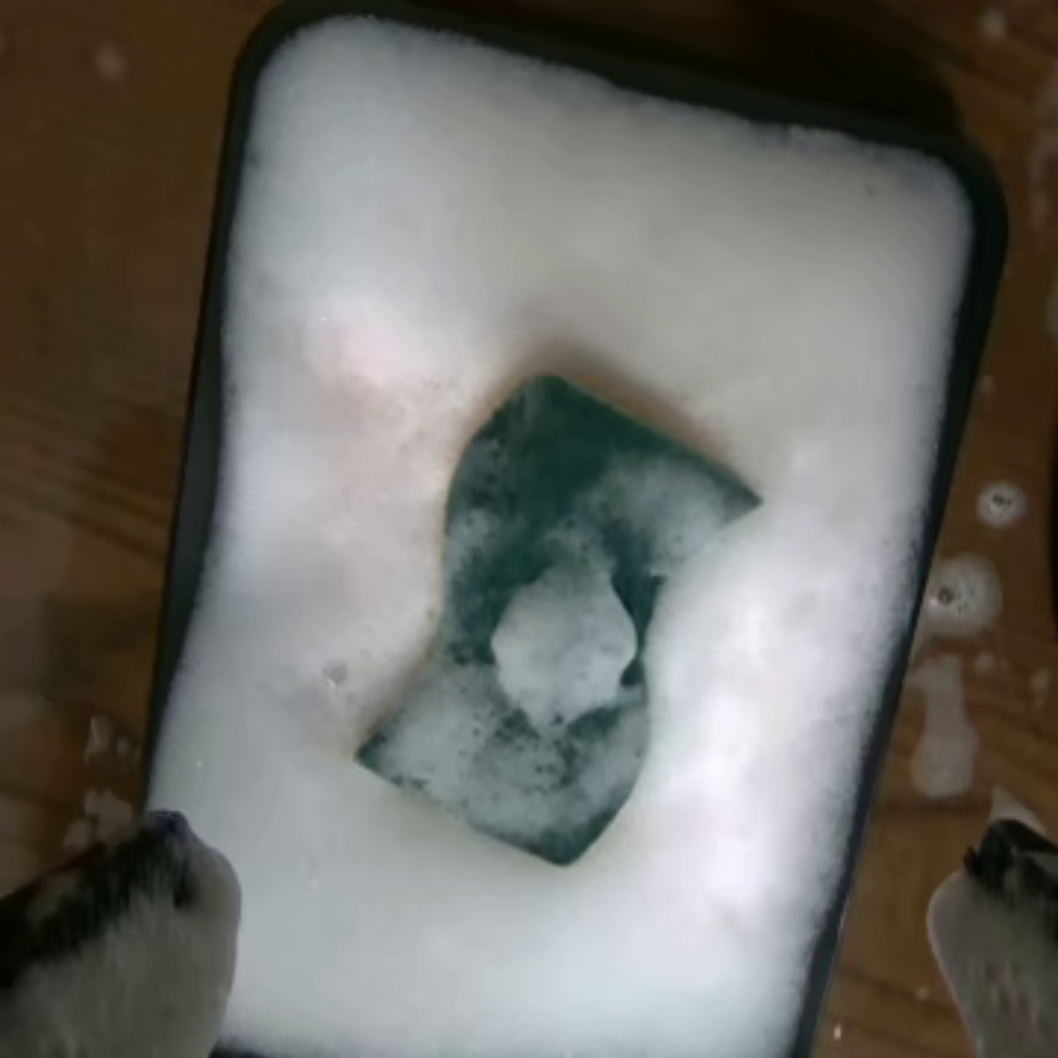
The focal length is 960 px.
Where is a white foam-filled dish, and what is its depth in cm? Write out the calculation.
Location: (512, 221)
Edges: (185, 499), (903, 655)
Apparent span = √((903 - 185)² + (655 - 499)²) = 735 px
Real span ≈ 18.7 cm
Distance from the camera = focal length · real span / apparent span = 960 · 18.7 / 735 = 24.4 cm
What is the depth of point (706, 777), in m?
0.255
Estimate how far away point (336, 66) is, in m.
0.218
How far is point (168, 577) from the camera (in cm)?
25.0
